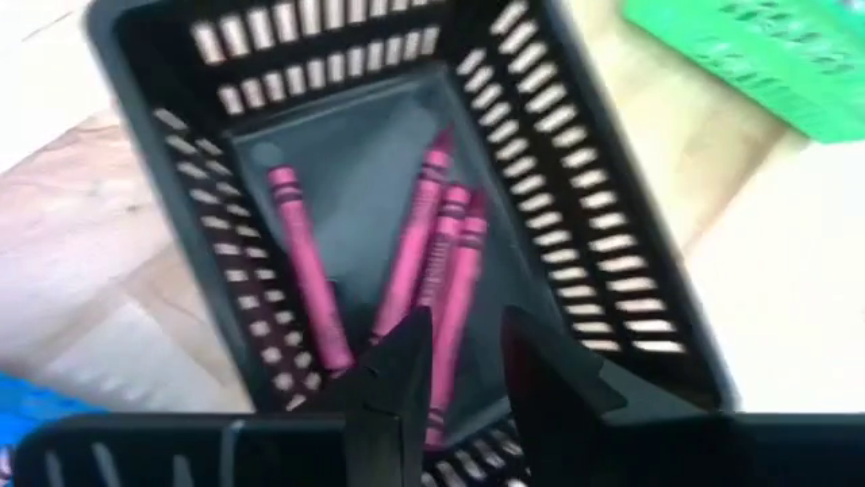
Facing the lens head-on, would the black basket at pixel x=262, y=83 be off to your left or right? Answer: Right
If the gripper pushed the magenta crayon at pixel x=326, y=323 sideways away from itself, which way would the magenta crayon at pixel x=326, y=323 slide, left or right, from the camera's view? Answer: Left
